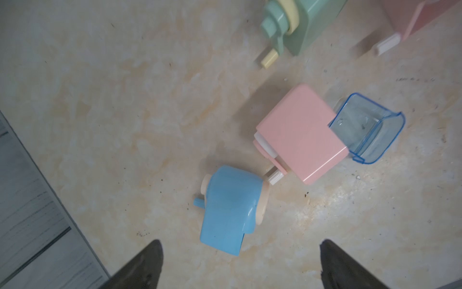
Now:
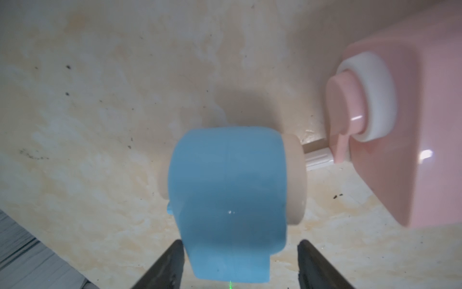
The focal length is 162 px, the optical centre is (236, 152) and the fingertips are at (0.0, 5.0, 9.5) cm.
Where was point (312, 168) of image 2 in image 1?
[276, 182]
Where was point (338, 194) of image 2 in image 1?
[306, 193]
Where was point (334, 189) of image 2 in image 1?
[301, 191]
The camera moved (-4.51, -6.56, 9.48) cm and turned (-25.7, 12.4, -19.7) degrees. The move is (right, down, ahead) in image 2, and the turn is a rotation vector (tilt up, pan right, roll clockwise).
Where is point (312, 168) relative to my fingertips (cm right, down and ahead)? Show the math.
In image 1: (276, 182)
Lens distortion: small
Corrected for the turn = (276, 182) rotated by (25.7, -12.4, 19.7) degrees = (241, 115)
Shift in x = 241 - 312 = -71 px
Pixels from centre = 241 - 236 = 5 px
Depth = (focal length × move right - pixels from centre × move ahead) / shift = (162 × (-4.51) - 5 × 9.48) / (-71) = (-730.62 - 47.4) / (-71) = -778.02 / (-71) = 11.0 cm
Right of the camera = (x - centre x) × depth / focal length = (312 - 236) × 11.0 / 162 = 5.2 cm
Down from the camera = (y - centre y) × depth / focal length = (168 - 152) × 11.0 / 162 = 1.1 cm
Offset = (right, down, depth) - fingertips = (5.2, 1.1, 11.0) - (0.0, 5.0, 9.5) = (5.2, -3.9, 1.5) cm
If I closed now, would that point be between the fingertips? no
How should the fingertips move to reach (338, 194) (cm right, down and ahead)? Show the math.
In image 1: (306, 193)
Lens distortion: small
Corrected for the turn = (306, 193) rotated by (25.7, -12.4, 19.7) degrees = (262, 134)
Shift in x = 262 - 338 = -76 px
Pixels from centre = 262 - 236 = 26 px
Depth = (focal length × move right - pixels from centre × move ahead) / shift = (162 × (-4.51) - 26 × 9.48) / (-76) = (-730.62 - 246.48) / (-76) = -977.1 / (-76) = 12.9 cm
Right of the camera ≈ 8.1 cm
Down from the camera ≈ 3.1 cm
Offset = (right, down, depth) - fingertips = (8.1, 3.1, 12.9) - (0.0, 5.0, 9.5) = (8.1, -1.9, 3.4) cm
If I closed now, would that point be between the fingertips? no
